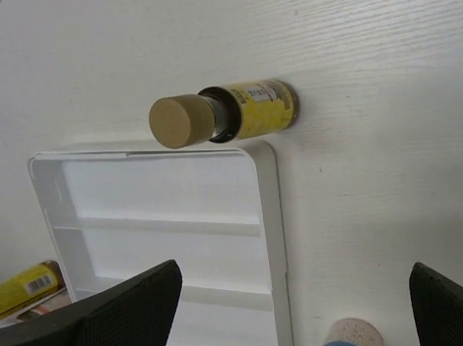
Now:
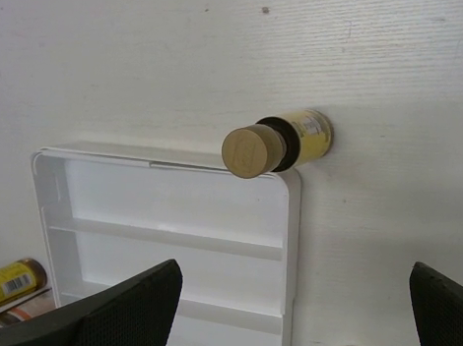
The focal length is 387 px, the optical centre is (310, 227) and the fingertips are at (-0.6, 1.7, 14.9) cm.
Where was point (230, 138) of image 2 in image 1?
[154, 109]
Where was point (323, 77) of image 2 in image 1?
[281, 44]
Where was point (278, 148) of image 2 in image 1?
[208, 115]
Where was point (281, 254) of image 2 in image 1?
[259, 230]
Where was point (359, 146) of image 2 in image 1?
[325, 111]
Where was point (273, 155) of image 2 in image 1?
[200, 122]
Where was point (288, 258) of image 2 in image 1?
[266, 233]
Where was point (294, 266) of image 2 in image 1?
[280, 242]
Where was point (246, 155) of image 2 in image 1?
[172, 125]
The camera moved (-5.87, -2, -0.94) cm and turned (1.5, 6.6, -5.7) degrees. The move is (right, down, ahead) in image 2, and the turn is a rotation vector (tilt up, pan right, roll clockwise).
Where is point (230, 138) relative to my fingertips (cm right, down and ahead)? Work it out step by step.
Match in image 1: (154, 109)
Lens distortion: small
Without the rotation = (154, 109) rotated by (-1.5, -6.6, 5.7) degrees = (114, 96)
Shift in x = 114 - 230 = -116 px
Pixels from centre = 114 - 310 = -196 px
Depth = (focal length * move right - pixels from centre * move ahead) / shift = (387 * (-5.87) - (-196) * (-0.94)) / (-116) = (-2271.69 - 184.24) / (-116) = -2455.93 / (-116) = 21.2 cm
Right of the camera = (x - centre x) * depth / focal length = (230 - 310) * 21.2 / 387 = -4.4 cm
Down from the camera = (y - centre y) * depth / focal length = (138 - 227) * 21.2 / 387 = -4.9 cm
From the fingertips = (right, down, depth) - fingertips = (-4.4, -4.9, 21.2) - (-0.6, 1.7, 14.9) = (-3.8, -6.6, 6.3) cm
Between the fingers? no
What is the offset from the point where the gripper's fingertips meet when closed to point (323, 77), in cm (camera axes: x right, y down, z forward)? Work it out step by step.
Match in image 1: (281, 44)
Lens distortion: small
Without the rotation = (281, 44) rotated by (-1.5, -6.6, 5.7) degrees = (254, 50)
Shift in x = 254 - 323 = -69 px
Pixels from centre = 254 - 310 = -56 px
Depth = (focal length * move right - pixels from centre * move ahead) / shift = (387 * (-5.87) - (-56) * (-0.94)) / (-69) = (-2271.69 - 52.64) / (-69) = -2324.33 / (-69) = 33.7 cm
Right of the camera = (x - centre x) * depth / focal length = (323 - 310) * 33.7 / 387 = 1.1 cm
Down from the camera = (y - centre y) * depth / focal length = (77 - 227) * 33.7 / 387 = -13.1 cm
From the fingertips = (right, down, depth) - fingertips = (1.1, -13.1, 33.7) - (-0.6, 1.7, 14.9) = (1.7, -14.8, 18.8) cm
Between the fingers? no
